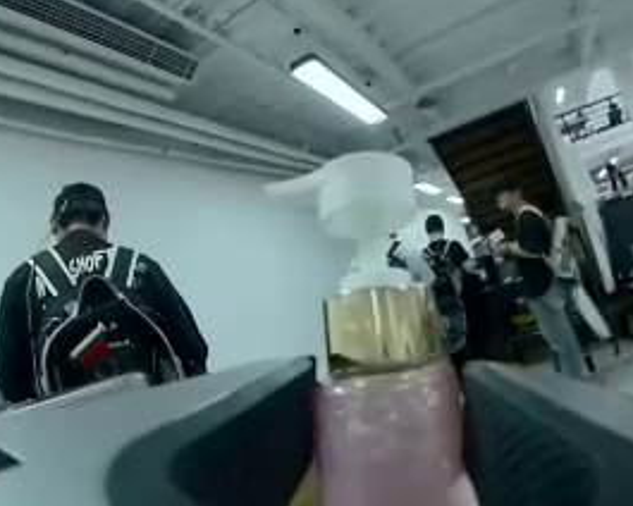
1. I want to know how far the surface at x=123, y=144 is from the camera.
~241.3 cm
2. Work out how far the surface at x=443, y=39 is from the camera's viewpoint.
~241.9 cm
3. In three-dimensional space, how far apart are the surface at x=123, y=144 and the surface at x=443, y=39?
~256.8 cm
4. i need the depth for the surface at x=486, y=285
~367.5 cm
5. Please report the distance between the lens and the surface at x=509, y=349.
~314.2 cm
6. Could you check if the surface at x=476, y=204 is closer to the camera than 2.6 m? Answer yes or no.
No
